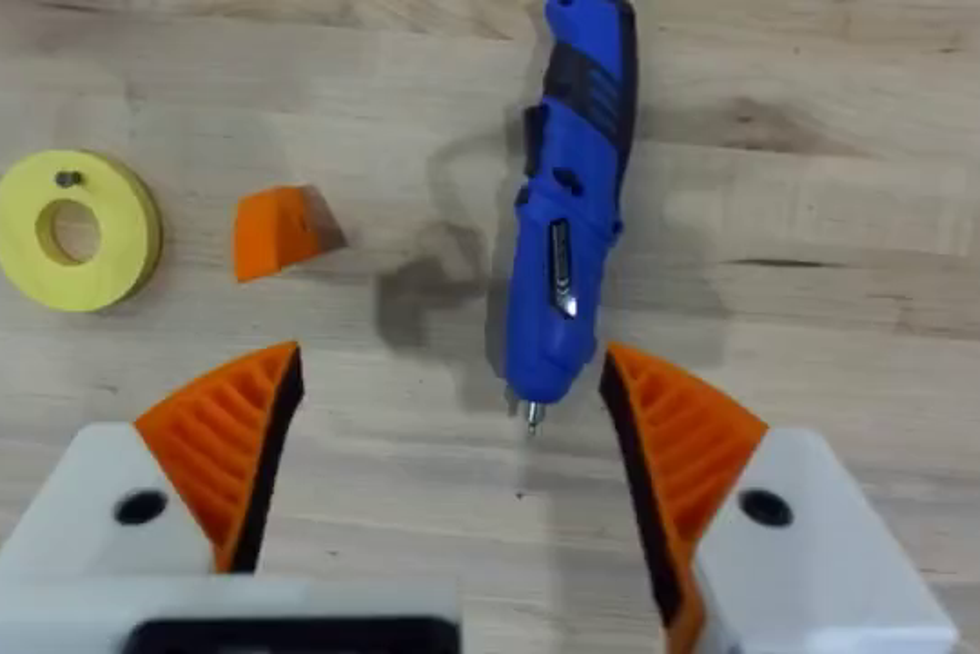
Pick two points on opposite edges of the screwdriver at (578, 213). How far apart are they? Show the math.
Physical size ≈ 5.4 cm
Edges: (514, 207), (620, 218)
Size in pixels = √((620 - 514)² + (218 - 207)²) = 107 px
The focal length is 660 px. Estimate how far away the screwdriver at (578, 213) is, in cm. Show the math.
Depth = focal length × physical size / size in pixels = 660 × 5.4 / 107 = 33.3 cm
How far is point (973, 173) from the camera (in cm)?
35.4
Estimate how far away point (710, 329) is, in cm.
37.6
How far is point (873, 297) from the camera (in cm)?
36.9
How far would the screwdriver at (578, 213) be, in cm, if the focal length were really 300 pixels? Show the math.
Depth = focal length × physical size / size in pixels = 300 × 5.4 / 107 = 15.1 cm
